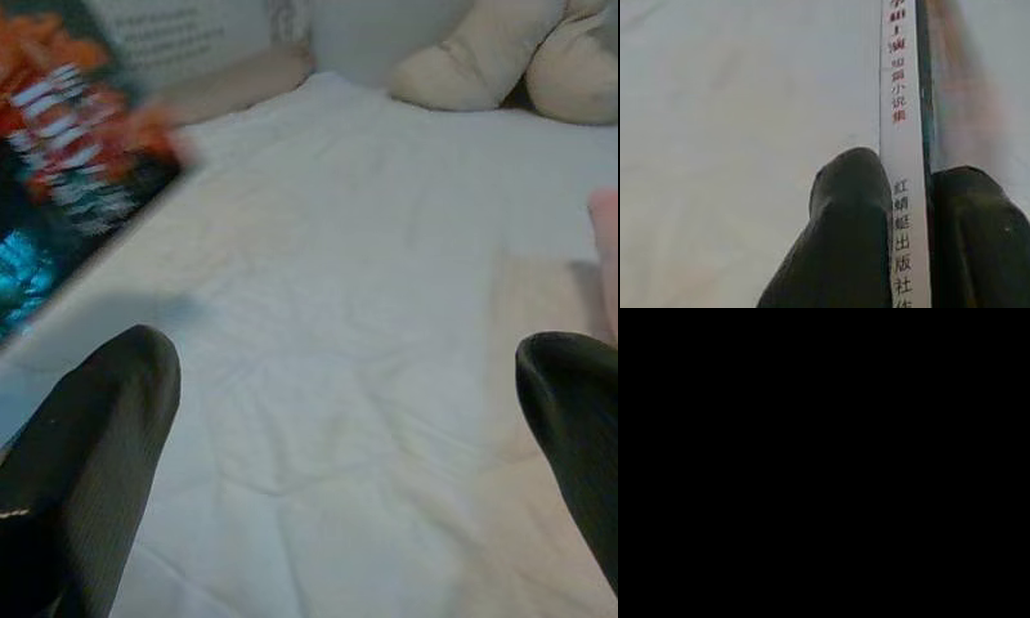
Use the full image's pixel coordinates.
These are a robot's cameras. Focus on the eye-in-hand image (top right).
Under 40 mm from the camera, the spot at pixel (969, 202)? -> no
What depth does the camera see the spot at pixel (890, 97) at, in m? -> I'd say 0.100 m.
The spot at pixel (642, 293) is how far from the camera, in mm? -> It's 324 mm away.
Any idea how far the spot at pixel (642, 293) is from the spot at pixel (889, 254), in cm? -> ~28.4 cm
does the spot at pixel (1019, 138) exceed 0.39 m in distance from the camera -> yes
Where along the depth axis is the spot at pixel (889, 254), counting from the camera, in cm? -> 7.2 cm from the camera.
